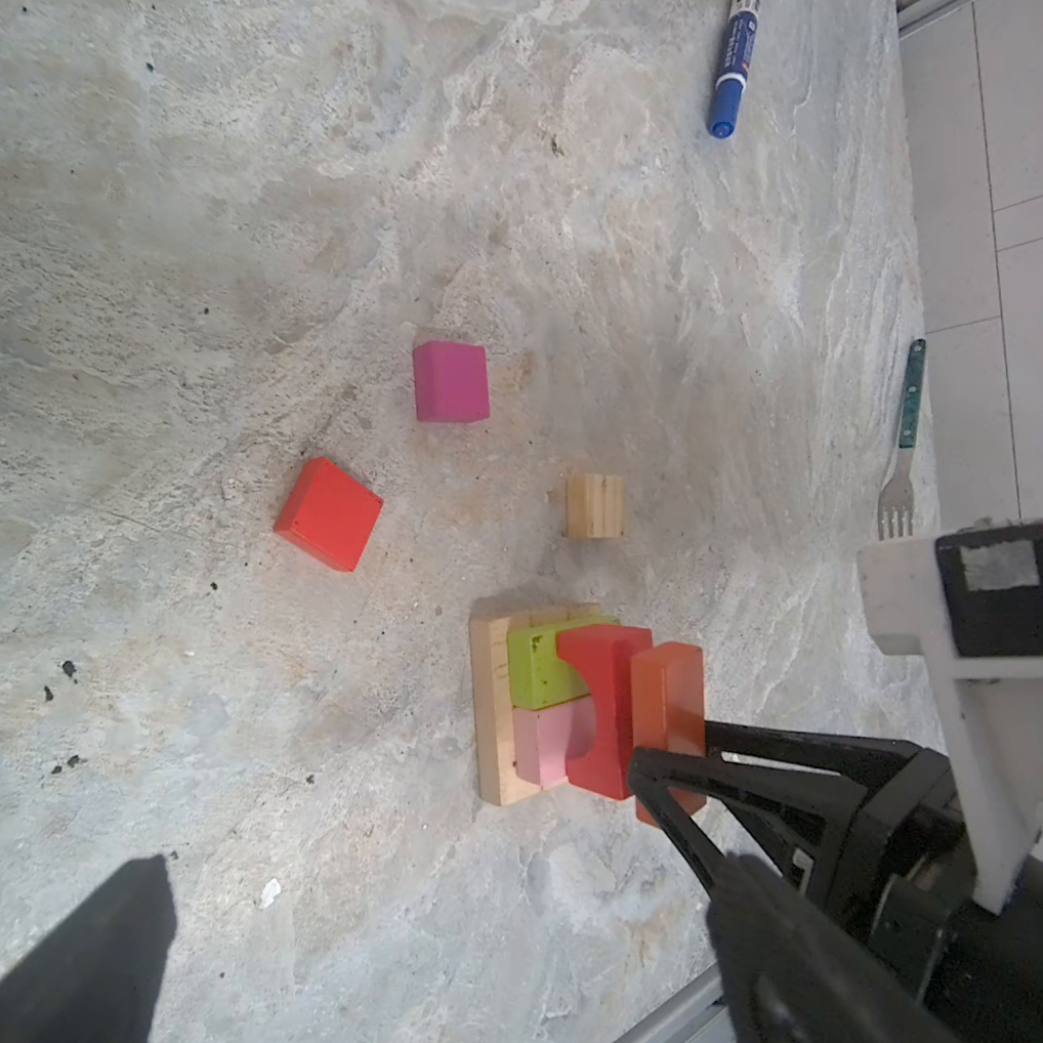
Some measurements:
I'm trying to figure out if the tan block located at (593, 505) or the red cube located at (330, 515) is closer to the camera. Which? red cube
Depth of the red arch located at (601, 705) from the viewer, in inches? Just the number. 11.0
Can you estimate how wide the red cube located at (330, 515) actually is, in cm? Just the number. 3.4
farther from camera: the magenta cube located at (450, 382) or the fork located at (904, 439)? fork
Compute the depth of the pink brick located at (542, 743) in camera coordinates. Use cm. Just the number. 29.1
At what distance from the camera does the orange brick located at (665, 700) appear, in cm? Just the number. 25.9
